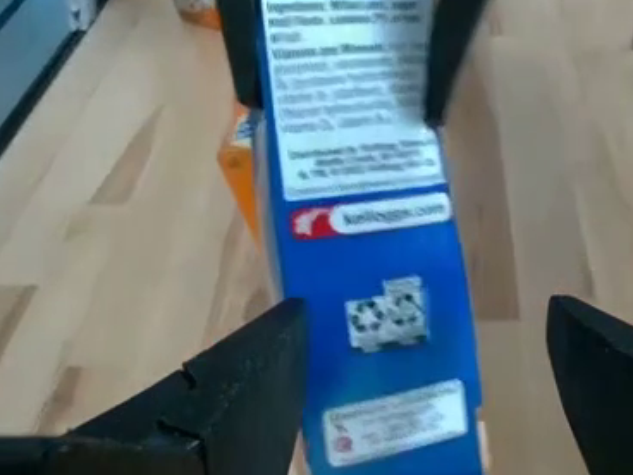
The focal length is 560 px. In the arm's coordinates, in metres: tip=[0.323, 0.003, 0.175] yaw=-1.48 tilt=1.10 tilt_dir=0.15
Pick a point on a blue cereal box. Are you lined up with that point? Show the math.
Blue cereal box: pixel (358, 221)
Where the gripper would land if lowered straight down: (440, 354)
Error right in the image ≈ -0.014 m
Error up in the image ≈ 0.018 m
Image right, in the arm's axes = (cos(yaw), sin(yaw)) = (cos(-1.48), sin(-1.48)) = (0.091, -0.996)
Image up, in the arm's axes = (-sin(yaw), cos(yaw)) = (0.996, 0.091)
Move = error right × image right + error up × image up = -0.014 × (0.091, -0.996) + 0.018 × (0.996, 0.091) = (0.017, 0.016) m
Goal = tip + move = (0.323, 0.003) + (0.017, 0.016) = (0.340, 0.019) m
Length of the move = √(0.017² + 0.016²) = 0.023 m
Lined up (within 0.02 m)? 0.023 ≥ 0.02, so no
